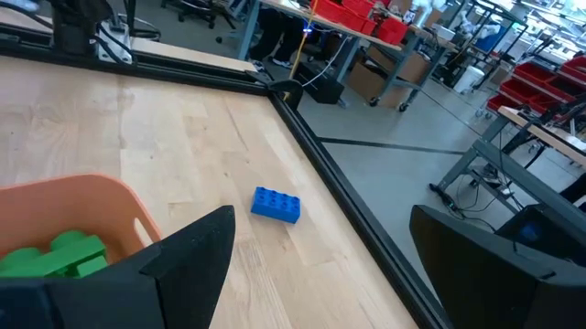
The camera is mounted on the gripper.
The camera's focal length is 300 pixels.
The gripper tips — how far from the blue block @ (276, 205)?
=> 0.280 metres
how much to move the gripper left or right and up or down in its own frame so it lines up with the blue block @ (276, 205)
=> left: 0.035 metres, down: 0.128 metres
